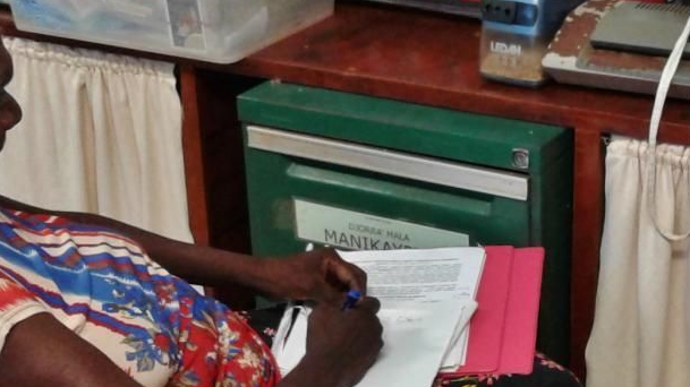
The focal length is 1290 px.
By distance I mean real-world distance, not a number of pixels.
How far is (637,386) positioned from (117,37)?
970 mm

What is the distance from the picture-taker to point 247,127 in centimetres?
194

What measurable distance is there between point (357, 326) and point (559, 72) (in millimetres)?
483

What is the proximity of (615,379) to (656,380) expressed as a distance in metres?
0.06

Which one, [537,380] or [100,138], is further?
[100,138]

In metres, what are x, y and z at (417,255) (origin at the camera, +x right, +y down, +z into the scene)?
(0.10, 0.08, 1.72)

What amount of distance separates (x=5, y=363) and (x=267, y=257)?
0.66m

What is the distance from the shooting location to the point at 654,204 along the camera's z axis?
1679 millimetres

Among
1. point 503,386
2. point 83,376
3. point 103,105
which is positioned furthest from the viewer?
point 103,105

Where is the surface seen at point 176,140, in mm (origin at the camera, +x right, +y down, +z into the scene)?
(-266, -83, 2139)

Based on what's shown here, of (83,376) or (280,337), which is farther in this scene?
(280,337)

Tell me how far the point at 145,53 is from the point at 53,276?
746mm

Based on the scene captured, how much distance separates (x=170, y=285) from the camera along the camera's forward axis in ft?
5.09

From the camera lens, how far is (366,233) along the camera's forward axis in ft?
6.27

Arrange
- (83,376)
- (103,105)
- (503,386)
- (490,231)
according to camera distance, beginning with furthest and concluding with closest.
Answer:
(103,105) → (490,231) → (503,386) → (83,376)

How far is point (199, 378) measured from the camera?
4.74 ft

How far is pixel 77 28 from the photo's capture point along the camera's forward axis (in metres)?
2.14

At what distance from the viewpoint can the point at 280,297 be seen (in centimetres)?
173

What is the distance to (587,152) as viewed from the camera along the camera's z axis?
5.64 feet

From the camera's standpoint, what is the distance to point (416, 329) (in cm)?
159

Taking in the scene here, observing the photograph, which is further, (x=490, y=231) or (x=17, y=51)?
(x=17, y=51)

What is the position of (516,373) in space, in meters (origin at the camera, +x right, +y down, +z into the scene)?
(0.20, 0.22, 1.53)

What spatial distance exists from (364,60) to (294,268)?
0.38 metres
